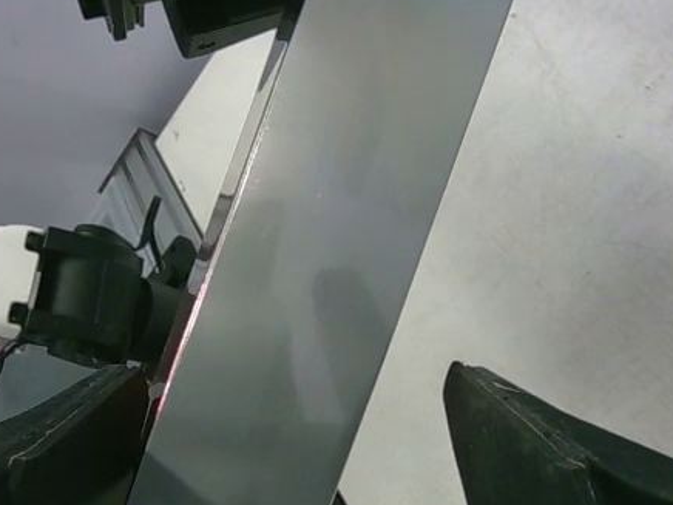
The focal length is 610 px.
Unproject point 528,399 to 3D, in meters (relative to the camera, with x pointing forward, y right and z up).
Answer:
(0.119, 0.037, -0.029)

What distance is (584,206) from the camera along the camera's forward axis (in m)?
0.313

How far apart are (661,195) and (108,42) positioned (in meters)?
0.520

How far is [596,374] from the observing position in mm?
281

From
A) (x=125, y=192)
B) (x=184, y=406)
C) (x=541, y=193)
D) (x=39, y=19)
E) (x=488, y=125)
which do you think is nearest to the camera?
(x=184, y=406)

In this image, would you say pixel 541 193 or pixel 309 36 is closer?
pixel 309 36

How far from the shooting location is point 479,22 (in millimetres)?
125

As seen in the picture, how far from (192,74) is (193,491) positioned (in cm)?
61.2

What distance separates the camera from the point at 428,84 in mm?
122

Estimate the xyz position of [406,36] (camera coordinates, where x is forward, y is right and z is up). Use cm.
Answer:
(12.1, 1.3, 4.1)

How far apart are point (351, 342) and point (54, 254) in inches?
11.90

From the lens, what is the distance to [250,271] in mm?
114

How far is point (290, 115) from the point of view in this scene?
116 mm

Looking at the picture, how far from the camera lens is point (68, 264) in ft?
1.205

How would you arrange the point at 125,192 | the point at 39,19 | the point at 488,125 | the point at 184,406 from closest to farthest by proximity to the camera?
the point at 184,406 < the point at 488,125 < the point at 39,19 < the point at 125,192

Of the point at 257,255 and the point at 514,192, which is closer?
the point at 257,255

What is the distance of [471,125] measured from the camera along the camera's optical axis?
37.6cm

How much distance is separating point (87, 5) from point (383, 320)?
109 millimetres

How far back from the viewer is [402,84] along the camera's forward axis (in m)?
0.121

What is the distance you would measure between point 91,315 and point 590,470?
1.118 feet

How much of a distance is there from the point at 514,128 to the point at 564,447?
0.944 ft

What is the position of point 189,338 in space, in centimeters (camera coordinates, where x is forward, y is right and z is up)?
(11.1, -2.8, -1.6)

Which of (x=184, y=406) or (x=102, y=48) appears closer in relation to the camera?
(x=184, y=406)
